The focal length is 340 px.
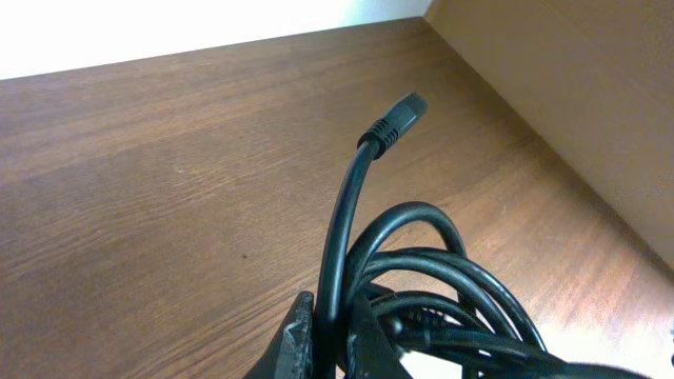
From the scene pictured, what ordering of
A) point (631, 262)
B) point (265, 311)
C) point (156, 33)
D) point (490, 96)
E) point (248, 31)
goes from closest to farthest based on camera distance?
point (265, 311) → point (156, 33) → point (248, 31) → point (631, 262) → point (490, 96)

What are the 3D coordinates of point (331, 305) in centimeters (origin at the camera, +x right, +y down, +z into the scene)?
(-0.2, 3.0, 8.8)

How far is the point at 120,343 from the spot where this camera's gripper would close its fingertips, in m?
0.318

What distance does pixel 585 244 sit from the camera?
613 mm

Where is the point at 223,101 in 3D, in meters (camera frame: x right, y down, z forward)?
(-0.169, -0.132, 0.506)

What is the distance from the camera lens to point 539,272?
1.775ft

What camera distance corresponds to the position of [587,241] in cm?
62.0

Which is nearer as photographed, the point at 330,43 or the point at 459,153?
the point at 459,153

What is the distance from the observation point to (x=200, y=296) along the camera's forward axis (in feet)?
1.180

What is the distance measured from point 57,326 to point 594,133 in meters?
0.886

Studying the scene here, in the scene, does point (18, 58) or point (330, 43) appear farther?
point (330, 43)

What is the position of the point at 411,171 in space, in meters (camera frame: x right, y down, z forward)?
(0.121, -0.031, 0.563)

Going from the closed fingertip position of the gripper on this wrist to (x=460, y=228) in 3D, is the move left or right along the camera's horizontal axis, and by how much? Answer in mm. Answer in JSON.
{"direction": "right", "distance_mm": 193}

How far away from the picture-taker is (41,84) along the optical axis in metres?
0.422

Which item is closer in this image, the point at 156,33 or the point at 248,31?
the point at 156,33

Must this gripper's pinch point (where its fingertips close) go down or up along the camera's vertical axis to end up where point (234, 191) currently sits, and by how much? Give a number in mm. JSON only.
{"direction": "up", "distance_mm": 33}

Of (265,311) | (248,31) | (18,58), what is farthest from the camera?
(248,31)

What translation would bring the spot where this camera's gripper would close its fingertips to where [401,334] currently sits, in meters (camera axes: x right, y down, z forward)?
(0.024, 0.018, 0.028)

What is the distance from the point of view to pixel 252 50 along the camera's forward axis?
0.586 meters

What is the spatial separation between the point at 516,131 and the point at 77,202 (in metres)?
0.776

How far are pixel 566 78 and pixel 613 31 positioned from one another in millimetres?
103

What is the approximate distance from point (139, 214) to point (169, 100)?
7.02 inches

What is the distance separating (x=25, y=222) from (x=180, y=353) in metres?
0.205

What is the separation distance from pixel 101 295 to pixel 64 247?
64mm

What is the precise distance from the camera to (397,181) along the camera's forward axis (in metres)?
0.540

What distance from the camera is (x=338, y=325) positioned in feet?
0.289

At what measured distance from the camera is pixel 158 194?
0.401 metres
